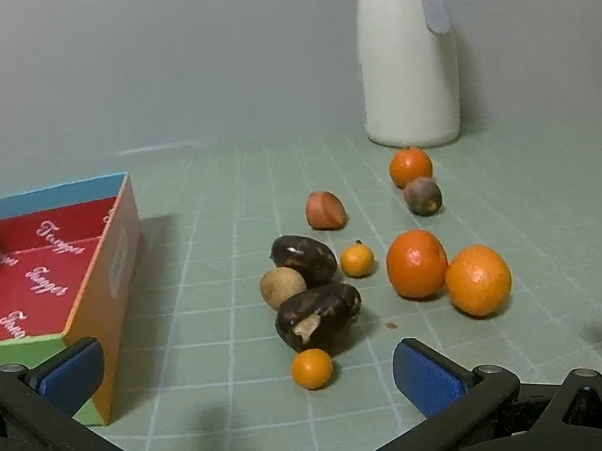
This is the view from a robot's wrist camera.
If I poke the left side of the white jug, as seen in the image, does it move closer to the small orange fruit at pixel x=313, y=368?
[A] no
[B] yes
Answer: [A] no
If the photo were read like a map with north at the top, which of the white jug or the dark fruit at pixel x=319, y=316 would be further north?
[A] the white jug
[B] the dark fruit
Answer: [A] the white jug
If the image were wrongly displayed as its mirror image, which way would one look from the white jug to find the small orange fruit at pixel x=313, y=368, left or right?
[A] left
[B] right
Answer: [B] right
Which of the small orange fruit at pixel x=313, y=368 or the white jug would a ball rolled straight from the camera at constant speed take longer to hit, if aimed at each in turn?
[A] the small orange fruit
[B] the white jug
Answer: [B] the white jug
